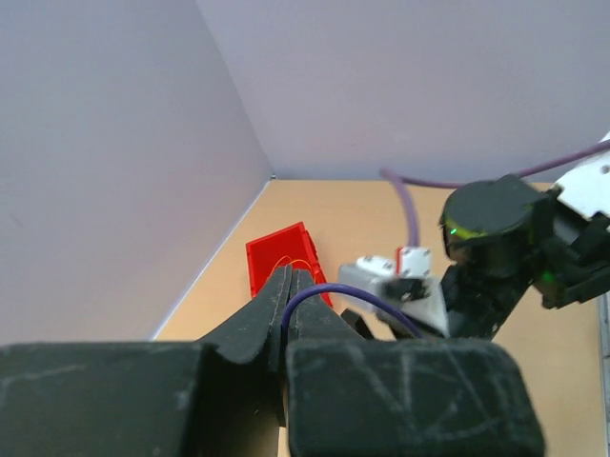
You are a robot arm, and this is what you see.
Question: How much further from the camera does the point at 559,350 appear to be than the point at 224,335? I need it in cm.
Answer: 39.9 cm

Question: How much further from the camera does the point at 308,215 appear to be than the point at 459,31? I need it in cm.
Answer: 24.2 cm

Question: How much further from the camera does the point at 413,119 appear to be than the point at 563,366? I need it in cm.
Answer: 28.7 cm

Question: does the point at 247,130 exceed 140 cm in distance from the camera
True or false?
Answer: false

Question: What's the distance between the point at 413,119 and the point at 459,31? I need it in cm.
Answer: 18.0 cm

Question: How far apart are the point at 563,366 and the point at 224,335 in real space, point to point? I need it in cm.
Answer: 53.5 cm

